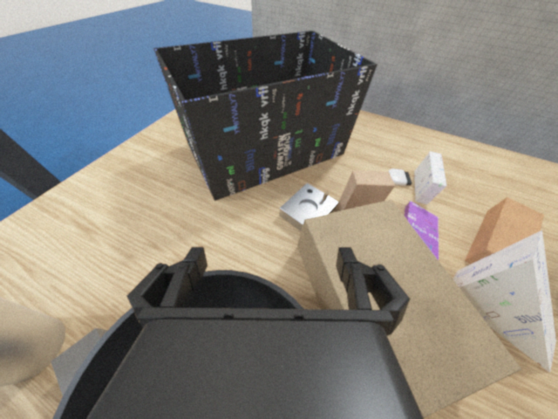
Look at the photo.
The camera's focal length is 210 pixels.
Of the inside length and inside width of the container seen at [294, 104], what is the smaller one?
15.0cm
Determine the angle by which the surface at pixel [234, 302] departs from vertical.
36°
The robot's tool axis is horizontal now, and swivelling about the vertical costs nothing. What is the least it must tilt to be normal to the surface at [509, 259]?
0°
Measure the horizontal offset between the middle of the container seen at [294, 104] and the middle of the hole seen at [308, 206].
16.6cm
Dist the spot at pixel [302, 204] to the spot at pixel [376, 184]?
10.3cm
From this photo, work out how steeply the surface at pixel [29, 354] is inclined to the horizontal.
84°
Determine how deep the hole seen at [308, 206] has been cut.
0.5cm
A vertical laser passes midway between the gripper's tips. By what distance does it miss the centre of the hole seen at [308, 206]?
12.9cm
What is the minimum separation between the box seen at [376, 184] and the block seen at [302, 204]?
0.6cm
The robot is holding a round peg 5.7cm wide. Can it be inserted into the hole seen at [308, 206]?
No
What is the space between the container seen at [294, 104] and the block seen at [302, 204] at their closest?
4.6cm
